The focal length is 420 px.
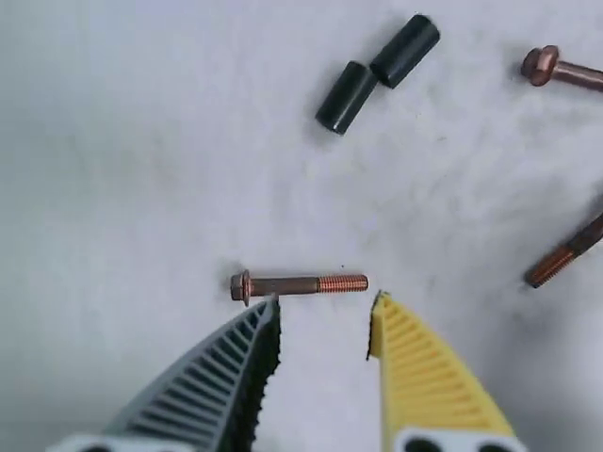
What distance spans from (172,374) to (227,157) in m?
0.152

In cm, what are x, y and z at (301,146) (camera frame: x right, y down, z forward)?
(0.0, -4.3, 22.8)

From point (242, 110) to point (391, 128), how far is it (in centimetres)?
8.0

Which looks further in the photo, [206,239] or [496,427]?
[206,239]

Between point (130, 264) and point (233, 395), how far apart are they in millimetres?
167

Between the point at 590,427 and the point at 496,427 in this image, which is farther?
the point at 590,427

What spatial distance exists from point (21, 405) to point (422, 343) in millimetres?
248

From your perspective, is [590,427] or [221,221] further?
[590,427]

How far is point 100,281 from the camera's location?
235 millimetres

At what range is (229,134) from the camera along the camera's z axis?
226 mm

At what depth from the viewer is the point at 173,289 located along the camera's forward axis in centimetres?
23.7

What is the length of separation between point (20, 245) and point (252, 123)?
14.2 centimetres

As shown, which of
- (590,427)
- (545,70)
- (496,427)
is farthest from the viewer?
(590,427)

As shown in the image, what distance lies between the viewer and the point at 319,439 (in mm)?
252

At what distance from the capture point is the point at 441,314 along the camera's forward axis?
0.797 feet

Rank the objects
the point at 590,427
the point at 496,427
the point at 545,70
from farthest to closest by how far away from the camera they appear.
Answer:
the point at 590,427
the point at 545,70
the point at 496,427

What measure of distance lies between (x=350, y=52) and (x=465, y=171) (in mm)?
89

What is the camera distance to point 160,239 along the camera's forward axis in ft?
0.764

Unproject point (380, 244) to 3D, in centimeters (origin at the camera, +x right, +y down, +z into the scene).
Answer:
(4.3, 0.9, 23.6)

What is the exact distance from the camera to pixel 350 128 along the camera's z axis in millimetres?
227

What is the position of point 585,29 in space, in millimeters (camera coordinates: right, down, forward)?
(150, -105, 224)

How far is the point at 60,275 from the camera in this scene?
0.234 meters

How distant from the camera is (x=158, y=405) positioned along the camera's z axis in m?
0.085
